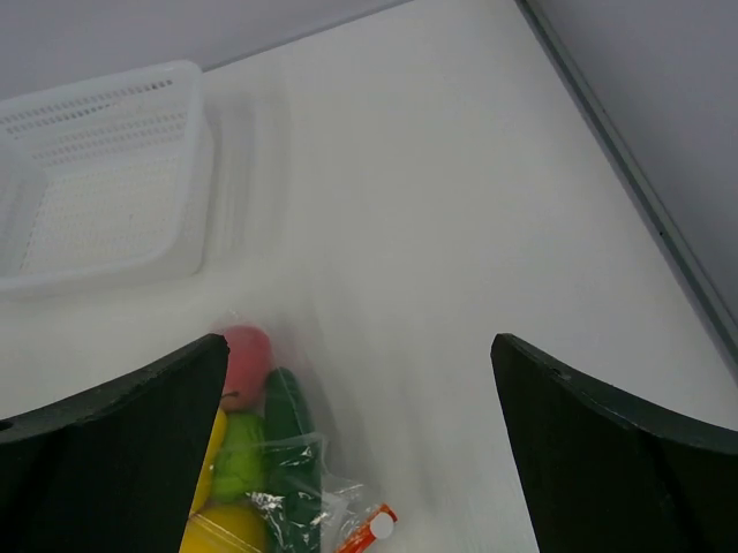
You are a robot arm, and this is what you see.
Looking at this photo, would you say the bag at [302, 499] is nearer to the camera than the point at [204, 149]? Yes.
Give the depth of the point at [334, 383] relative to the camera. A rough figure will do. Somewhere near 433 millimeters.
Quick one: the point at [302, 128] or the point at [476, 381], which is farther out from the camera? The point at [302, 128], it's more distant.
